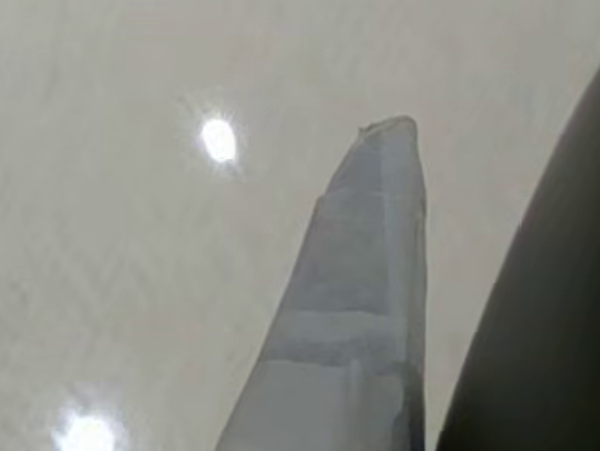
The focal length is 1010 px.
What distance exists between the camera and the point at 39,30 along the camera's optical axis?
0.46 meters

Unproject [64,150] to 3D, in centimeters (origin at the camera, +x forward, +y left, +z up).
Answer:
(41.5, 9.2, 3.0)

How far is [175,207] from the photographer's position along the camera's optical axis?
389mm

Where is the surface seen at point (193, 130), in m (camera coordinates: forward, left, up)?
(0.412, 0.041, 0.038)

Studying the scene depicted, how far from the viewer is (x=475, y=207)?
0.37m

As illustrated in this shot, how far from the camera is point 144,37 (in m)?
0.45

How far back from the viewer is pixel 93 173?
40.6 centimetres

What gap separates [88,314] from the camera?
1.200ft

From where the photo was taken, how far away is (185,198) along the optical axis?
391 mm

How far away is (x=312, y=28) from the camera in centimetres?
43.6

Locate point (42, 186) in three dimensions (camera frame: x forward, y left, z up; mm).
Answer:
(405, 97, 15)

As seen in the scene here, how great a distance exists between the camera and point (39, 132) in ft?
1.39
